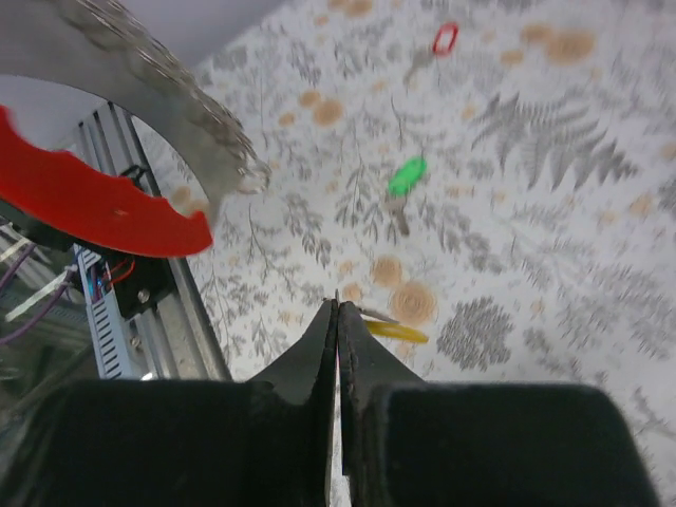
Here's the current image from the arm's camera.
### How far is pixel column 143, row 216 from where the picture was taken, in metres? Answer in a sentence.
The camera is separated from pixel column 143, row 216 by 0.159 m.

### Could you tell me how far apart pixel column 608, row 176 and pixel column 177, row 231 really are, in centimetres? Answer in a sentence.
The Euclidean distance from pixel column 608, row 176 to pixel column 177, row 231 measures 35.5 cm.

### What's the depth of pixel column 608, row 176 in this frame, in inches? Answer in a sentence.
Measured from the camera, pixel column 608, row 176 is 13.9 in away.

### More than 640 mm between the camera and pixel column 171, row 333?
no

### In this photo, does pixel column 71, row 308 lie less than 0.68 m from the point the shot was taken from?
yes

